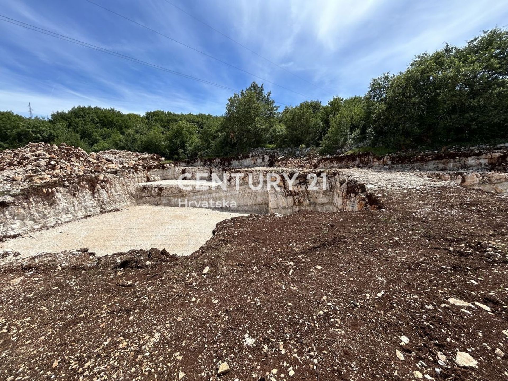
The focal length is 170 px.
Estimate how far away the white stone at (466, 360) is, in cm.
200.8
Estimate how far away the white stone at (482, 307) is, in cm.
266.2
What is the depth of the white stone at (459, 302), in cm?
278.1
